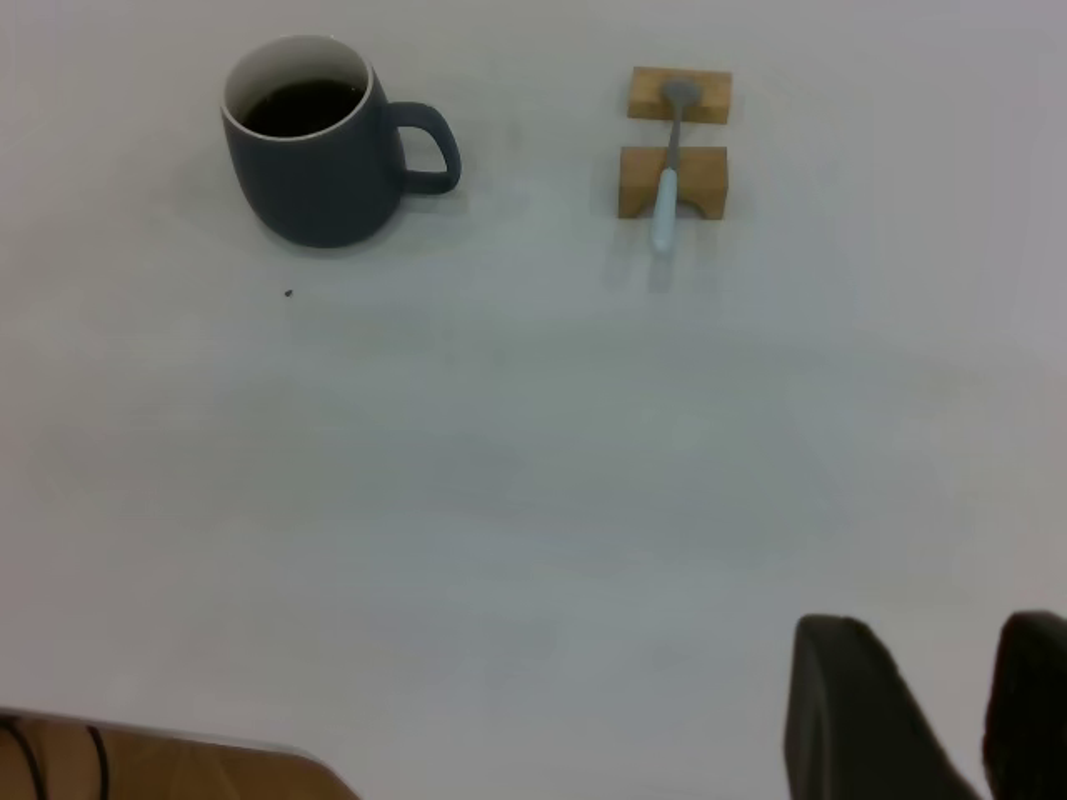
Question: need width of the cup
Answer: 93 mm.

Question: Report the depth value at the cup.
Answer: 531 mm.

